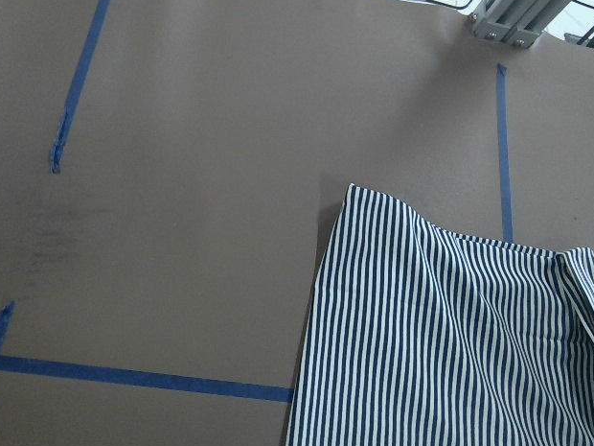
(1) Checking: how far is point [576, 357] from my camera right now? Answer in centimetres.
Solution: 38.0 centimetres
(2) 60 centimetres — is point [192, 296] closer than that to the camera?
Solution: yes
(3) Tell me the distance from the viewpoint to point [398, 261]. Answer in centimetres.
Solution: 37.6 centimetres
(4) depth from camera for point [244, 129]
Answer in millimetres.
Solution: 394 millimetres
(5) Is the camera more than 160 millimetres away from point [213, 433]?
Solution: yes
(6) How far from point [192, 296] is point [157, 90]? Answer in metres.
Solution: 0.184 metres
